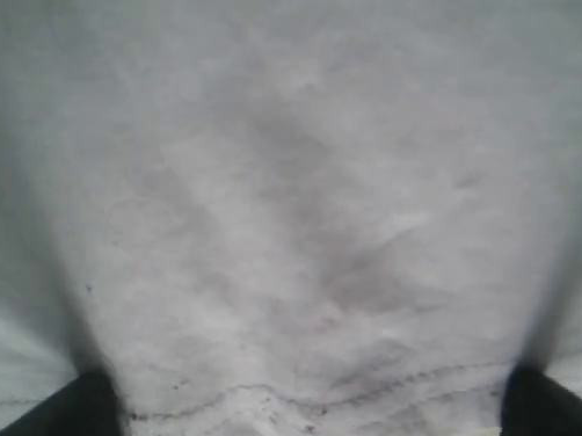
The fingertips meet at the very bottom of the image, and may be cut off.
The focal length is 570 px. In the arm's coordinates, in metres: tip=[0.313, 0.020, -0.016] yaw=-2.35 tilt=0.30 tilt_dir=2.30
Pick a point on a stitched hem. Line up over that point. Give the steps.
Stitched hem: pixel (308, 418)
Going straight down, the gripper lands at: (314, 416)
Gap right in the picture: about -0.001 m
Gap up in the picture: about 0.001 m
Picture right, in the arm's axes = (cos(yaw), sin(yaw)) = (cos(-2.35), sin(-2.35)) = (-0.703, -0.711)
Picture up, in the arm's axes = (-sin(yaw), cos(yaw)) = (0.711, -0.703)
Move = gap right * picture right + gap up * picture up = -0.001 * (-0.703, -0.711) + 0.001 * (0.711, -0.703) = (0.001, 0.000) m
Goal = tip + move = (0.313, 0.020) + (0.001, 0.000) = (0.314, 0.020) m
Length of the move = sqrt(0.001^2 + 0.000^2) = 0.001 m
Lined up before the move (within 0.02 m)? 0.001 < 0.02, so yes
